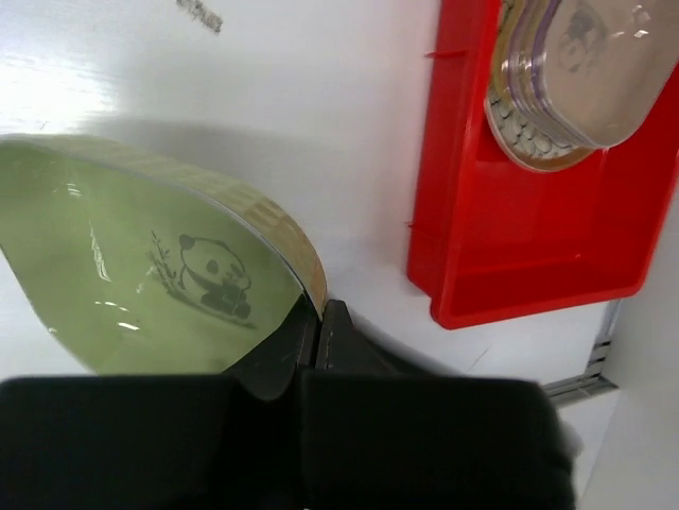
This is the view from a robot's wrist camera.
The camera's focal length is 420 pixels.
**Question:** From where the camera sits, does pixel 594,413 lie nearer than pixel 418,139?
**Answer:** No.

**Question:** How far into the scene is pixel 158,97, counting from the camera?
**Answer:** Approx. 27.4 cm.

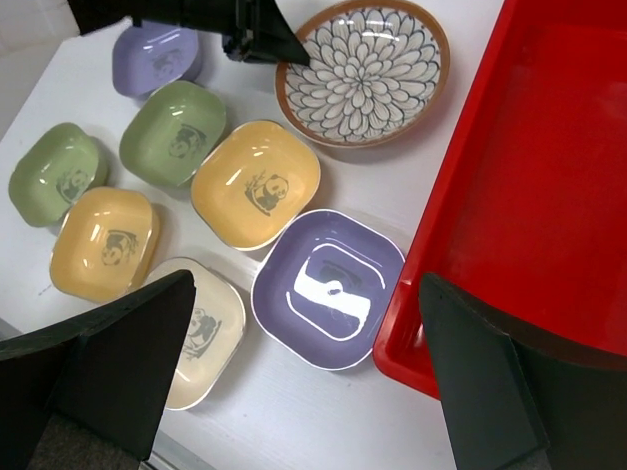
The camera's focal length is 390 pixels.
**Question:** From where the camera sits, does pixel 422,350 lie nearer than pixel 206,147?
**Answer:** Yes.

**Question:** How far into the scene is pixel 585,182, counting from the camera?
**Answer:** Approx. 37.3 cm.

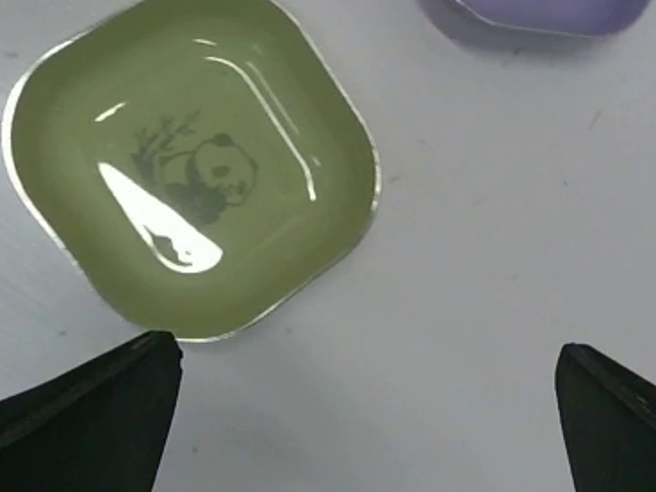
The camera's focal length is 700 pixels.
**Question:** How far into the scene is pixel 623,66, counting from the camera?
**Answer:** Approx. 41.1 cm.

